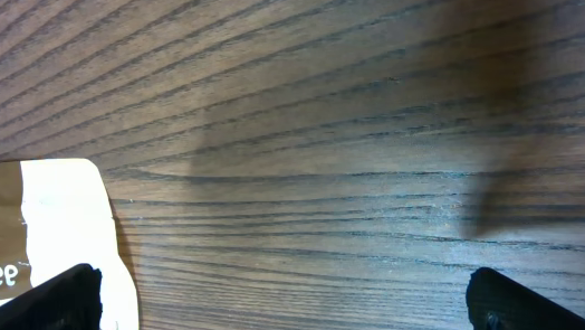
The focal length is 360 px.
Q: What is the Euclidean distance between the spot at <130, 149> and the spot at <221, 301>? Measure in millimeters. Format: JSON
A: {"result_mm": 77}
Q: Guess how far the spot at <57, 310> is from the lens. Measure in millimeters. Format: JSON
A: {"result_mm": 78}
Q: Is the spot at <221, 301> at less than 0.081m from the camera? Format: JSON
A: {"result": false}
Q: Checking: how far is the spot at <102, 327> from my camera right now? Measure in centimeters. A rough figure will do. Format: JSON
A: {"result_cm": 18}
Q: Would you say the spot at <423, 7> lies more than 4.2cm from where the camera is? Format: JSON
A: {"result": true}
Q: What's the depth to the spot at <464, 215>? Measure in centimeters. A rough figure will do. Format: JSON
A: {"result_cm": 10}
